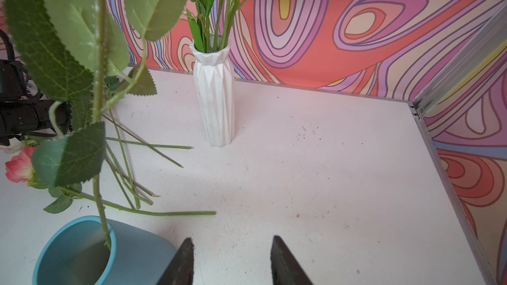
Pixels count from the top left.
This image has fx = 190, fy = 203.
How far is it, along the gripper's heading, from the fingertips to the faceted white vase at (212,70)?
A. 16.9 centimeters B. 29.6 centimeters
B.
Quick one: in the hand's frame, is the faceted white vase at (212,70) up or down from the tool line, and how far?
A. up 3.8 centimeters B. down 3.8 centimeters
A.
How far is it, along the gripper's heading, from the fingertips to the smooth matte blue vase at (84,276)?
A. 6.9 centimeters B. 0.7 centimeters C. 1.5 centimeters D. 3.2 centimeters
A.
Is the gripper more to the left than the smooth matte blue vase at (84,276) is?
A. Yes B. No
B.
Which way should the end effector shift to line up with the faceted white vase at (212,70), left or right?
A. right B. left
B.
